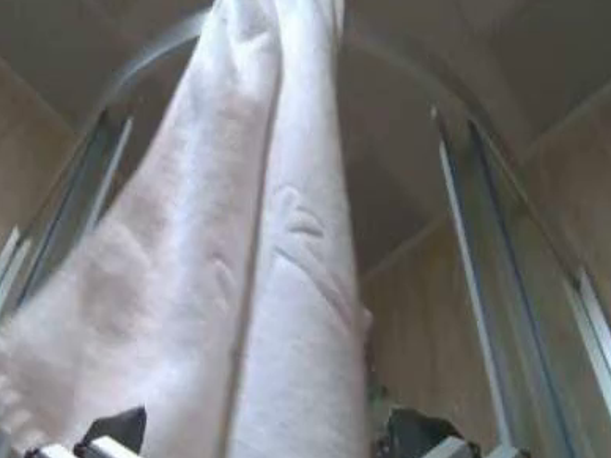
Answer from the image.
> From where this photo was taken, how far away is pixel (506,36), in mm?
~1256mm
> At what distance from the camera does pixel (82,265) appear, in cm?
~31.2cm
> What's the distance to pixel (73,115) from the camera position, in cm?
~134.6cm
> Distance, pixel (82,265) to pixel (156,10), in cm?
~100.6cm
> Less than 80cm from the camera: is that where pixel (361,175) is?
No
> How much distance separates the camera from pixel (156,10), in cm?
~120.4cm
